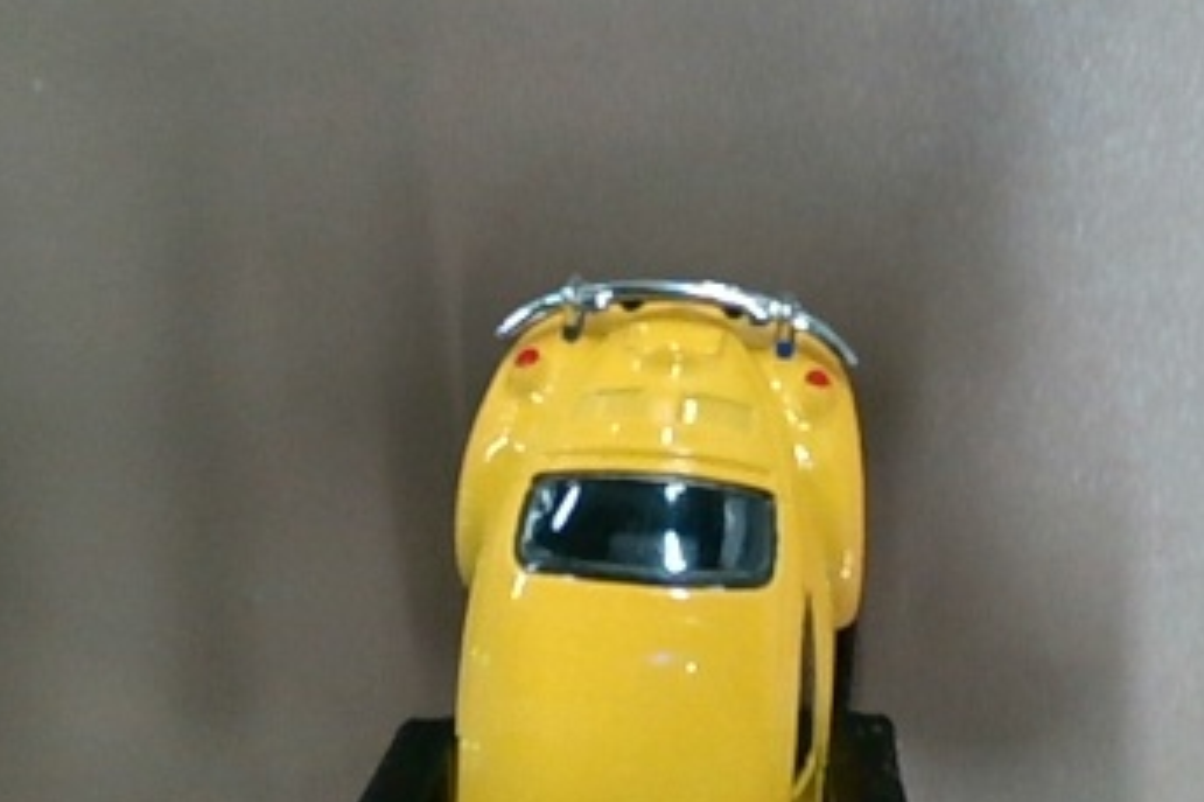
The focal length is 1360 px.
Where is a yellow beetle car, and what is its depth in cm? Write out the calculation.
Location: (663, 453)
Edge pixels: (459, 686), (829, 704)
Apparent size = √((829 − 459)² + (704 − 686)²) = 370 px
Physical size ≈ 3.7 cm
Depth = focal length × physical size ÷ apparent size = 1360 × 3.7 ÷ 370 = 13.6 cm
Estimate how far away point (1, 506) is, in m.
0.174
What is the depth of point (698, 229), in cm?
16.3
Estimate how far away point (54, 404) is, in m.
0.173
